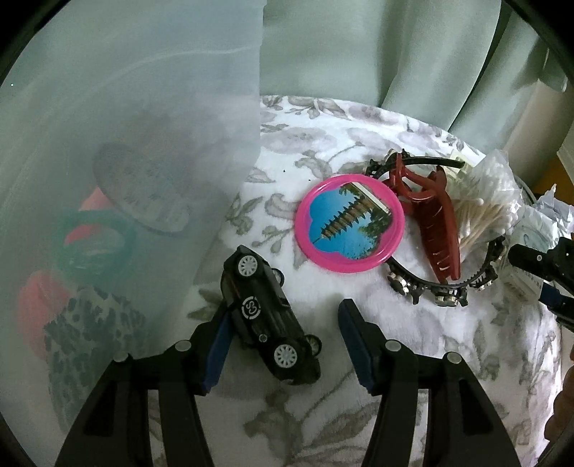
I want to know how far the spot at (227, 423) is from the camera.
Answer: 8.5 centimetres
Find the distance between the spot at (299, 333) and the camera.
Answer: 8.9 centimetres
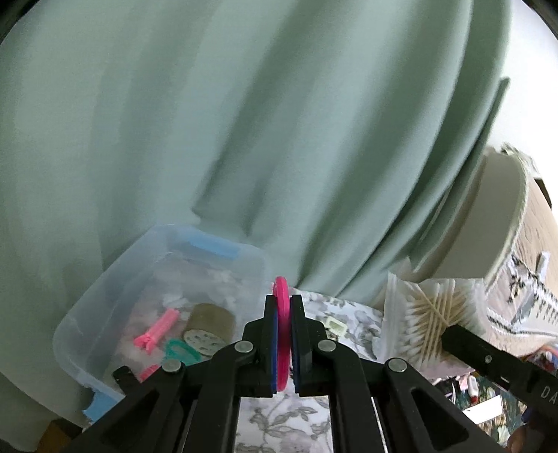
I want to know how far the spot at (420, 219) is from the camera.
Answer: 42.0 centimetres
Find the distance between the spot at (365, 151) and the camera.
Answer: 40.6 centimetres
